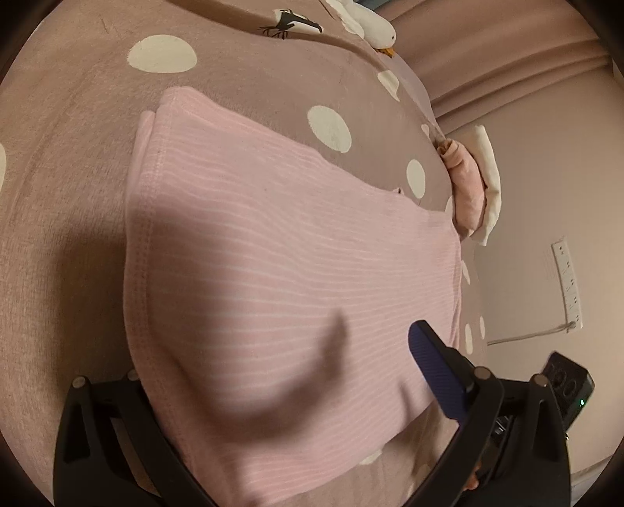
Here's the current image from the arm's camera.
I'm trying to figure out how much farther back the surface at (502, 325) is than the surface at (357, 128). Any idea? Measure in centimetres. -> 54.3 cm.
Find the distance between the surface at (266, 114) and the camera. Measure in centimetres. -> 18.7 cm.
Estimate how far from the lens the surface at (389, 229) is. Measure in centimetres. -> 23.7 cm.
